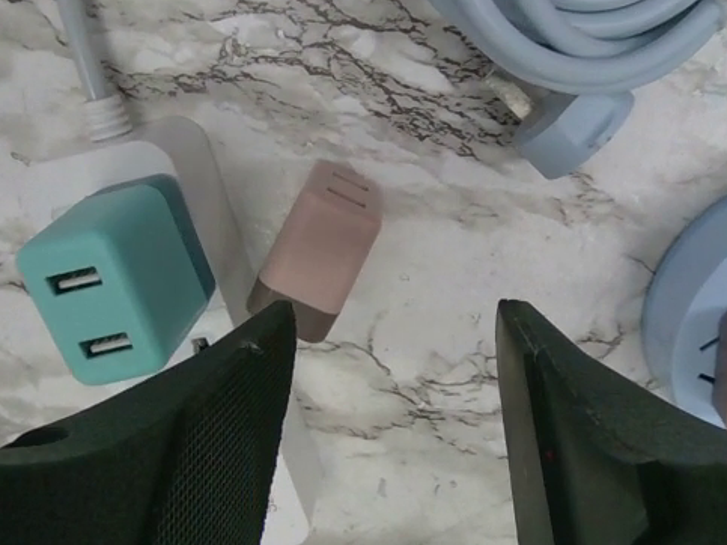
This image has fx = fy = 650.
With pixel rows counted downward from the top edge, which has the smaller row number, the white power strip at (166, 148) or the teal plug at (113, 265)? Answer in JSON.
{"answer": "the white power strip"}
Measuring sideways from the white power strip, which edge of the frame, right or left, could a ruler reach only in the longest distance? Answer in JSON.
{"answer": "right"}
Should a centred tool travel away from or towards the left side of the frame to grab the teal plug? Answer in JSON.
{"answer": "towards"}
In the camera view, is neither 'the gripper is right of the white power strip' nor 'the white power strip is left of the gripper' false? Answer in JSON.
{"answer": "yes"}
